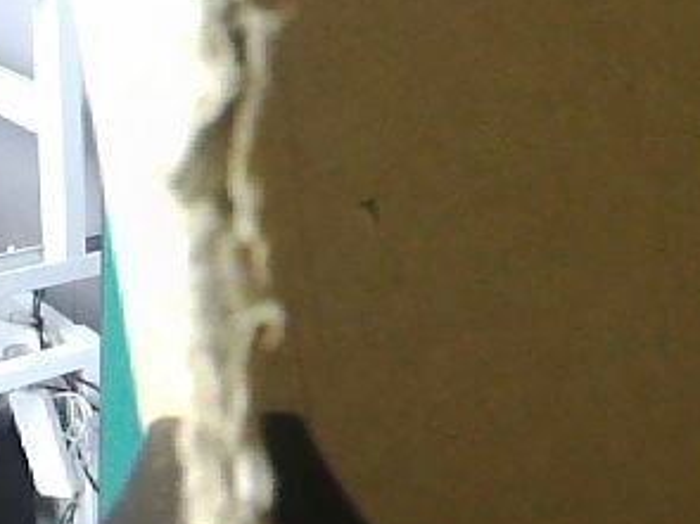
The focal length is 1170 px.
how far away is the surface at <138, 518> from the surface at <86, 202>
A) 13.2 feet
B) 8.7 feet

B

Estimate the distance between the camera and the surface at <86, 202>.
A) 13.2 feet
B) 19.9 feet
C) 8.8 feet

C

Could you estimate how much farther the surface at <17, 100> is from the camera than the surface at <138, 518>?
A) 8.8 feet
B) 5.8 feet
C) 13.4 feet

A

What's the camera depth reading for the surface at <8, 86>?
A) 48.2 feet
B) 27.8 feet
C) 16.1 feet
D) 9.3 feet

D

